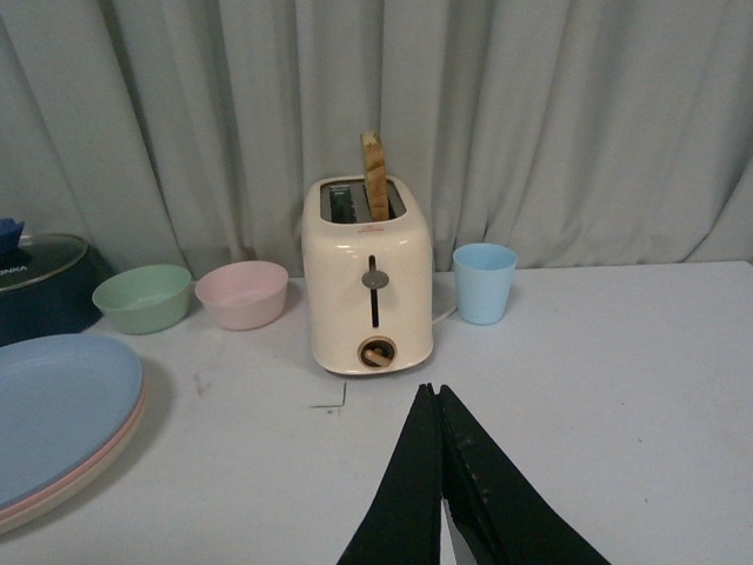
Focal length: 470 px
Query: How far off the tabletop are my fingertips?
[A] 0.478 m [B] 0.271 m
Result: [B] 0.271 m
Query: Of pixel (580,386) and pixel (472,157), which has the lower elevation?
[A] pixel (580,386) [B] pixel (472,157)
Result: [A] pixel (580,386)
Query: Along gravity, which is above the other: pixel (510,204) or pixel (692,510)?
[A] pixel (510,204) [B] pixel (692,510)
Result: [A] pixel (510,204)
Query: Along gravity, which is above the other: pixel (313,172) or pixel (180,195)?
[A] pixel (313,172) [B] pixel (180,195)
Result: [A] pixel (313,172)
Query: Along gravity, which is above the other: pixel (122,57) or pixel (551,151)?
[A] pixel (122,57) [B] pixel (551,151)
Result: [A] pixel (122,57)
